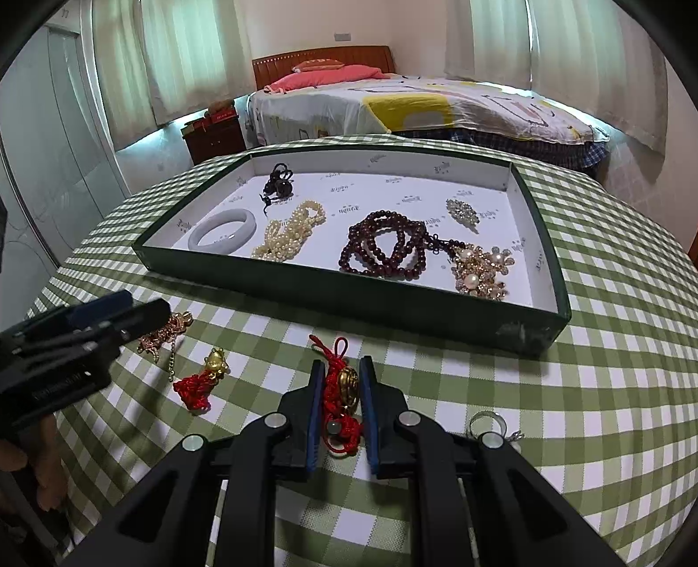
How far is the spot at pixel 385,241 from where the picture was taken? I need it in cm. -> ~19.9cm
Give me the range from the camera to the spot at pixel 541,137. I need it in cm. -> ~64.5cm
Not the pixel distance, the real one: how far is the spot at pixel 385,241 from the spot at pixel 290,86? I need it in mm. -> ~2057mm
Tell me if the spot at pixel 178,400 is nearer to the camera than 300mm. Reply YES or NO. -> YES
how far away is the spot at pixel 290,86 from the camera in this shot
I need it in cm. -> ~159.6cm
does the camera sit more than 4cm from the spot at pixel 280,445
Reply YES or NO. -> YES
